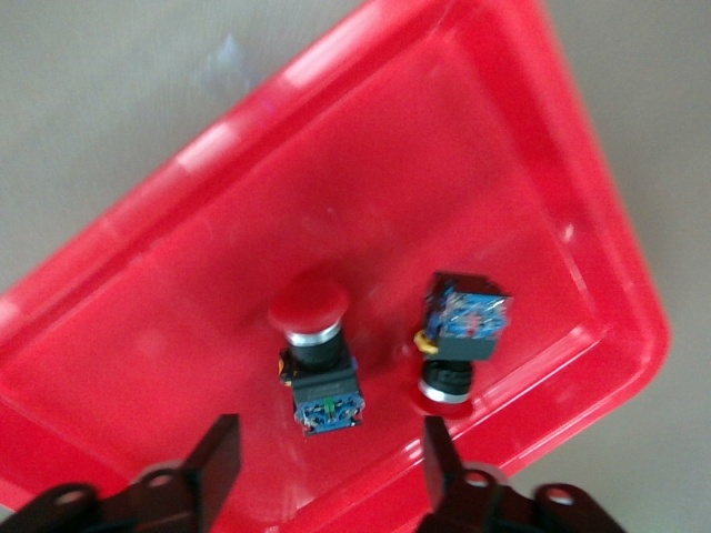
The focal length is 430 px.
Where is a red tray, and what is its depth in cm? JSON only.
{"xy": [420, 144], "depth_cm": 20.5}
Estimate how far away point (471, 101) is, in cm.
20.1
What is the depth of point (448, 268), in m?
0.24
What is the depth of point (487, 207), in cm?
22.5
